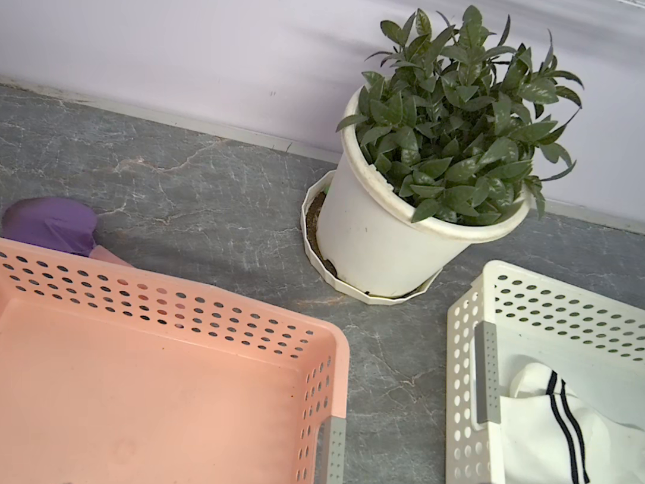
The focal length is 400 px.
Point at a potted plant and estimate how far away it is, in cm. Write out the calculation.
Position in the image: (443, 128)
Opposite edges: (343, 118), (543, 200)
Size in the image = sqrt((543 - 343)^2 + (200 - 118)^2) = 216 px
Physical size ≈ 16.6 cm
Distance = focal length * physical size / size in the image = 400 * 16.6 / 216 = 30.7 cm
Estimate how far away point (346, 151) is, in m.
0.315
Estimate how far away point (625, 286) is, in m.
0.511
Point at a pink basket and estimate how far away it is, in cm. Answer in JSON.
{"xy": [126, 383], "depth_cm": 33.8}
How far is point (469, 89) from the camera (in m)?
0.299
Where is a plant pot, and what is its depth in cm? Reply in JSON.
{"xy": [384, 254], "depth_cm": 35.6}
